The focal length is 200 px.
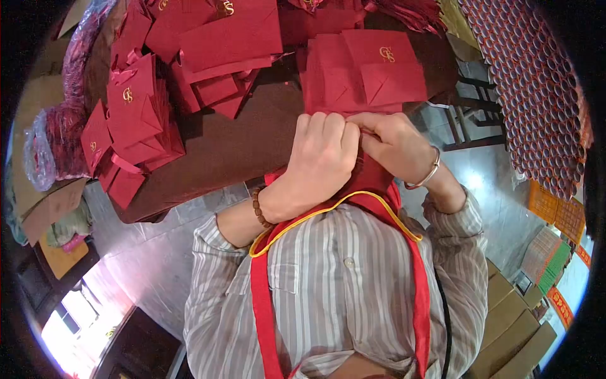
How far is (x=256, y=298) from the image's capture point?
16.5cm

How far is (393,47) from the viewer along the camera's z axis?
9.51 inches

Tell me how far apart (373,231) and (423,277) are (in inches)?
2.95

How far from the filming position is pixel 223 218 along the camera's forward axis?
262 millimetres

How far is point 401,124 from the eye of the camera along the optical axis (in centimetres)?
16.5

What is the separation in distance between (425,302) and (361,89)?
0.946 ft

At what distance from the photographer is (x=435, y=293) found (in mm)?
150

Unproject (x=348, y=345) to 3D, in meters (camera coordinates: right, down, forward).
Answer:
(0.038, 0.129, 0.123)

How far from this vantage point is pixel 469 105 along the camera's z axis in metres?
0.65

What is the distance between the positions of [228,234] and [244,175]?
0.18 m

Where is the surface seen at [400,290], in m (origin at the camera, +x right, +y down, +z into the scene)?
(0.095, 0.097, 0.156)

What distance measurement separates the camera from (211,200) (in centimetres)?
95.1

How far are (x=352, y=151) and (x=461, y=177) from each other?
1137 mm

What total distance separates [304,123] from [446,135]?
1.00m

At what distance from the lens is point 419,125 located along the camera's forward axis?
0.80m

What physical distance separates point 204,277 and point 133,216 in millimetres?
373

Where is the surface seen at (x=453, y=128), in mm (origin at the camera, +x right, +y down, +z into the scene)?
(706, -299, 675)

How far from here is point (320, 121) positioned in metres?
0.19
